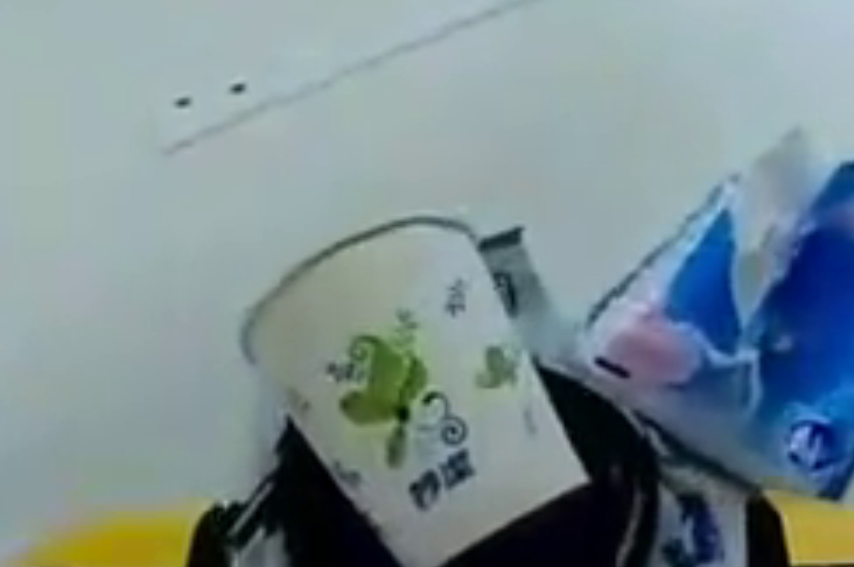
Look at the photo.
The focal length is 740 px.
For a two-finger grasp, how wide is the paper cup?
57 mm
